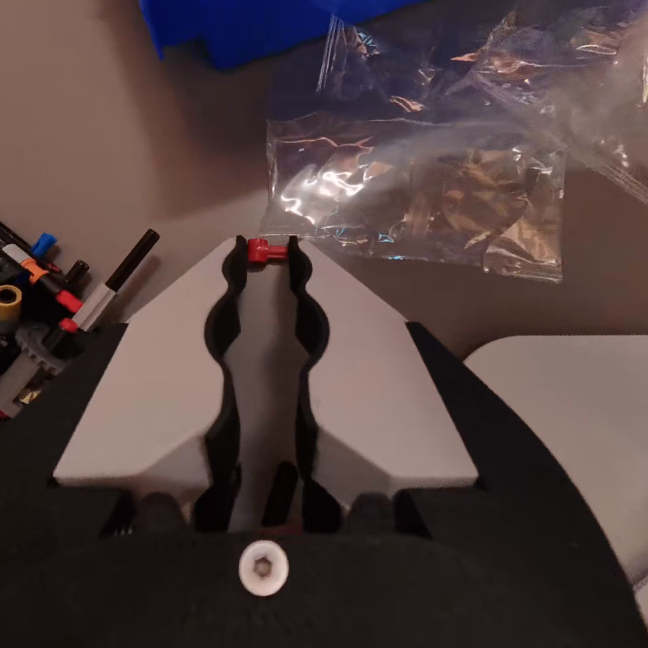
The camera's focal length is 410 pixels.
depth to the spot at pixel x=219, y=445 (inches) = 3
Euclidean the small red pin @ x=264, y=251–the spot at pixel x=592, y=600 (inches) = 5
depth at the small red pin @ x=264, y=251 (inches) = 6
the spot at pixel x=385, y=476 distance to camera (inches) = 3
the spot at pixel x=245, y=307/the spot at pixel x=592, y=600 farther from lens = spot at pixel x=245, y=307
